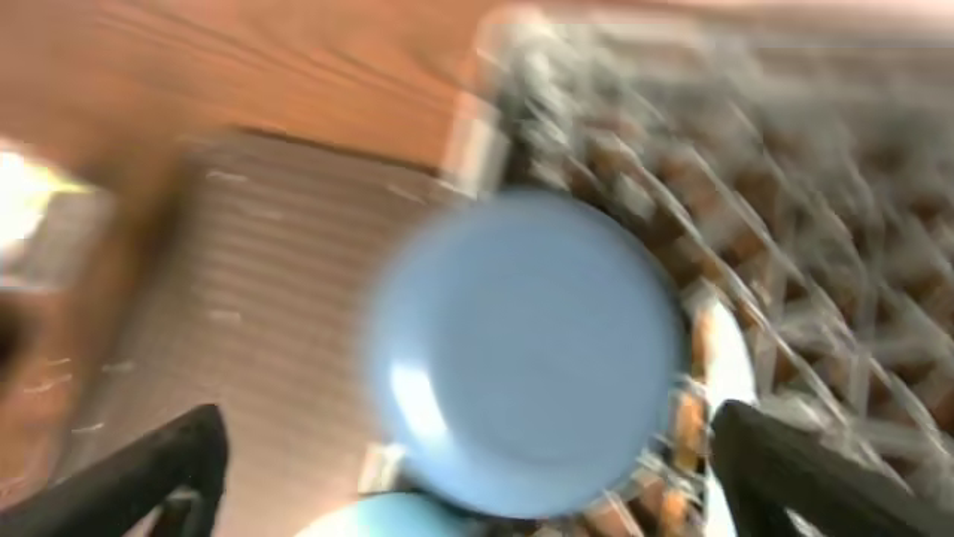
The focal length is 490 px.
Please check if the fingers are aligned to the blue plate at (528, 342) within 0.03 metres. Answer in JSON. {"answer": false}
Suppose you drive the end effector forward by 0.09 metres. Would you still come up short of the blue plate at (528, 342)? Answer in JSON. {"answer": true}
